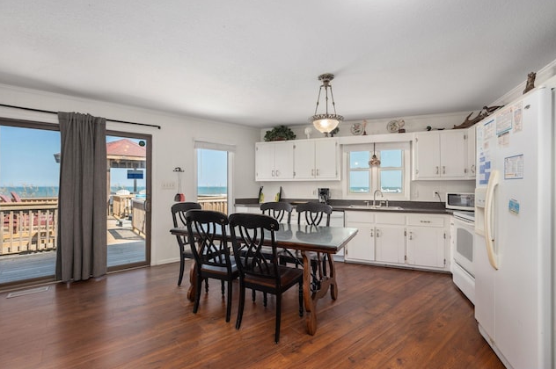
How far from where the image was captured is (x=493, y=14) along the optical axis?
6.02 feet

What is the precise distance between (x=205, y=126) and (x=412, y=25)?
3.71 meters

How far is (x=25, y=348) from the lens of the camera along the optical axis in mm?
2074

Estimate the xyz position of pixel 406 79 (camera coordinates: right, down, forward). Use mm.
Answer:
(1402, -1152, 3006)

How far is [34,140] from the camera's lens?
3444 mm

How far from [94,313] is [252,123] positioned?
3770 mm

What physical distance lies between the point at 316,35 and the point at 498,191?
173 cm

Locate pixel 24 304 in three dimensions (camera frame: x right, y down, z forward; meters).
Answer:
(-2.61, 1.23, 2.83)

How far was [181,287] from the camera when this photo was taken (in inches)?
131

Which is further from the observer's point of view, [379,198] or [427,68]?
[379,198]

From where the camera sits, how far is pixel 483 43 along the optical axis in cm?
222

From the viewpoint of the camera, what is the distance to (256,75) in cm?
292

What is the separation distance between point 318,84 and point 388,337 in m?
2.60

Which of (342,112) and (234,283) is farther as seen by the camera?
(342,112)

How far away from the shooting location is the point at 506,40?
2.18 metres

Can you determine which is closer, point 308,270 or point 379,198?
point 308,270

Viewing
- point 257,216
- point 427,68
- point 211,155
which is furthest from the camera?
point 211,155

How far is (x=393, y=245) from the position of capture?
4.12 m

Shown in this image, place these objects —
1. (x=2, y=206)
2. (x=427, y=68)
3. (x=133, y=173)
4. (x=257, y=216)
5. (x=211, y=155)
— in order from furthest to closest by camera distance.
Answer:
(x=211, y=155)
(x=133, y=173)
(x=2, y=206)
(x=427, y=68)
(x=257, y=216)

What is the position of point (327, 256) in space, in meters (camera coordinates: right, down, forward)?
(0.58, 0.84, 3.22)

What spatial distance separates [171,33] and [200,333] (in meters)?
2.40

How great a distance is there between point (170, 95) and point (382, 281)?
365 centimetres

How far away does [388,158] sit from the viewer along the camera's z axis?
474cm
